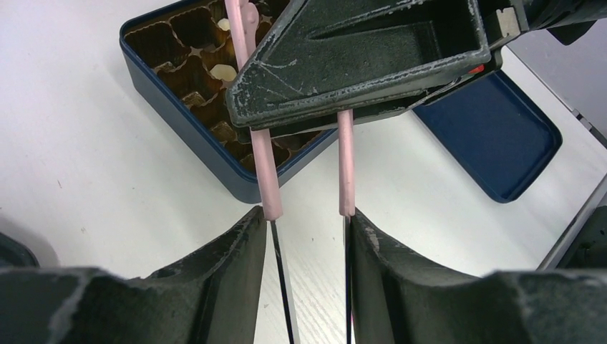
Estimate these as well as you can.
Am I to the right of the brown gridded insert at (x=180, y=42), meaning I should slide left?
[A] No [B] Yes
[B] Yes

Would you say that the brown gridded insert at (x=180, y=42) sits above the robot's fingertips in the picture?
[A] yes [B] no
[A] yes

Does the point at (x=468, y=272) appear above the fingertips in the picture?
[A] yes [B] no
[B] no

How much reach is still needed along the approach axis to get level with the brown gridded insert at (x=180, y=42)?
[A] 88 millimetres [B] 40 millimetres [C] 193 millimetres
[C] 193 millimetres

